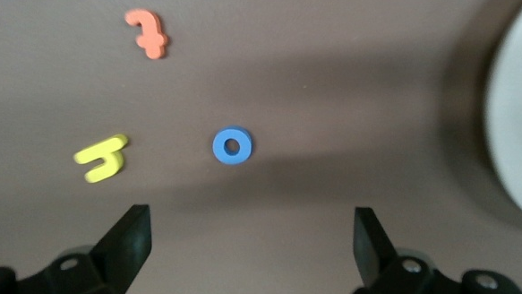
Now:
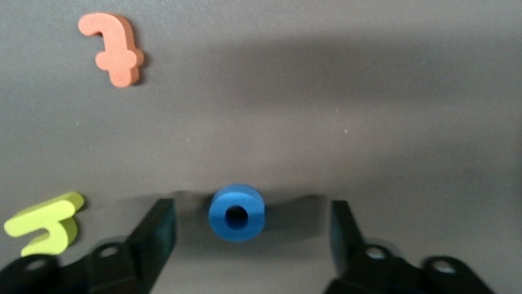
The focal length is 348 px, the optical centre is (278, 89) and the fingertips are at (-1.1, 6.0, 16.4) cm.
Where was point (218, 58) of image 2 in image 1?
[217, 38]
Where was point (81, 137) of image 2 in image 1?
[125, 95]
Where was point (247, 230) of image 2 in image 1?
[239, 156]
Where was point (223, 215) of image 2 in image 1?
[223, 145]
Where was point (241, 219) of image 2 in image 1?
[235, 147]
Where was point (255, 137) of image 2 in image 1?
[243, 92]
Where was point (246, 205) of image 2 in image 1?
[238, 138]
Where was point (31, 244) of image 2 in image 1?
[93, 169]
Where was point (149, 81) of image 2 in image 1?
[171, 55]
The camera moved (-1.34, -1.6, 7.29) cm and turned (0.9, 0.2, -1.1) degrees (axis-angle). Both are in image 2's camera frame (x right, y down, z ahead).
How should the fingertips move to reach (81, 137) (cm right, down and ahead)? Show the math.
In image 1: (125, 95)
Lens distortion: small
With the camera's turn undone = (125, 95) rotated by (-0.9, -0.2, 1.1) degrees = (123, 98)
Parallax in x = 123 - 81 = 42 px
Pixels from centre = 123 - 278 = -155 px
Depth = (focal length * move right - pixels from centre * move ahead) / parallax = (348 * (-1.34) - (-155) * 7.29) / 42 = (-466.32 - (-1129.95)) / 42 = 663.63 / 42 = 15.8 cm
Right of the camera = (x - centre x) * depth / focal length = (81 - 278) * 15.8 / 348 = -8.9 cm
Down from the camera = (y - centre y) * depth / focal length = (137 - 89) * 15.8 / 348 = 2.2 cm
From the fingertips = (right, down, depth) - fingertips = (-8.9, 2.2, 15.8) - (-1.1, 6.0, 16.4) = (-7.8, -3.8, -0.6) cm
Between the fingers? no
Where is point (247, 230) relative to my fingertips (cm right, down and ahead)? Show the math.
In image 1: (239, 156)
Lens distortion: small
With the camera's turn undone = (239, 156) rotated by (-0.9, -0.2, 1.1) degrees = (236, 161)
Parallax in y = 161 - 230 = -69 px
Pixels from centre = 161 - 89 = 72 px
Depth = (focal length * move down - pixels from centre * move ahead) / parallax = (348 * (-1.6) - 72 * 7.29) / (-69) = (-556.8 - 524.88) / (-69) = -1081.68 / (-69) = 15.7 cm
Right of the camera = (x - centre x) * depth / focal length = (247 - 278) * 15.7 / 348 = -1.4 cm
Down from the camera = (y - centre y) * depth / focal length = (230 - 89) * 15.7 / 348 = 6.4 cm
From the fingertips = (right, down, depth) - fingertips = (-1.4, 6.4, 15.7) - (-1.1, 6.0, 16.4) = (-0.3, 0.4, -0.7) cm
Between the fingers? yes
